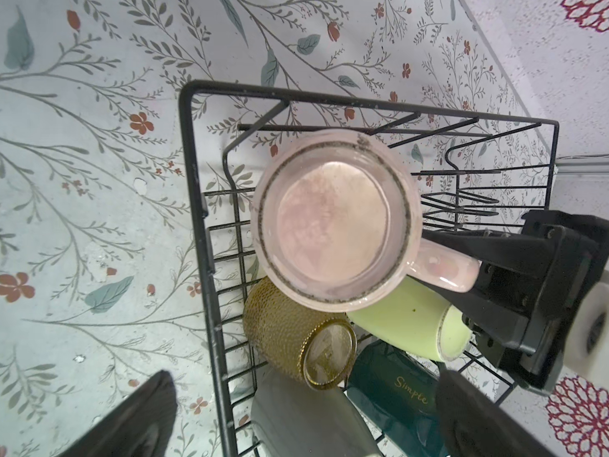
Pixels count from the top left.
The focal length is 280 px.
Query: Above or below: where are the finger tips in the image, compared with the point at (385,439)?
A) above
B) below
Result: A
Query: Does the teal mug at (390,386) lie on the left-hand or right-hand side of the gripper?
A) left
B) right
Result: B
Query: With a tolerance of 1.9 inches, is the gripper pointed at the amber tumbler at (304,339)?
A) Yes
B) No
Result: B
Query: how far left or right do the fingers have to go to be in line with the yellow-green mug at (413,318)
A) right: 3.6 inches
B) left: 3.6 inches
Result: A
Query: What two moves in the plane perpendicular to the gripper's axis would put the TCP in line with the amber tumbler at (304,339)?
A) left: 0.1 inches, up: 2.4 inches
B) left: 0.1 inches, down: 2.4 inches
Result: B
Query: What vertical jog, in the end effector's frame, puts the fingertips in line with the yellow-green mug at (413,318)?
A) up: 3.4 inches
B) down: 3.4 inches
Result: B
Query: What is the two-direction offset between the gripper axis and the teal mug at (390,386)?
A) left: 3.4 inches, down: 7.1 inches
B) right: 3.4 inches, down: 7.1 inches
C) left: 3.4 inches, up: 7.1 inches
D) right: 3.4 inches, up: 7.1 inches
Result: B
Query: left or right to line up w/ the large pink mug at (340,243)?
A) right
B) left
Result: A
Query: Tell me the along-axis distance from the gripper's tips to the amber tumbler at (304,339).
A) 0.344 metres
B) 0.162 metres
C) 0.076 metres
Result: C
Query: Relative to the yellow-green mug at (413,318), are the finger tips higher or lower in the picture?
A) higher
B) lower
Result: B
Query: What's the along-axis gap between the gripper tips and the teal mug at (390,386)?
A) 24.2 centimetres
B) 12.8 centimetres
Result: B
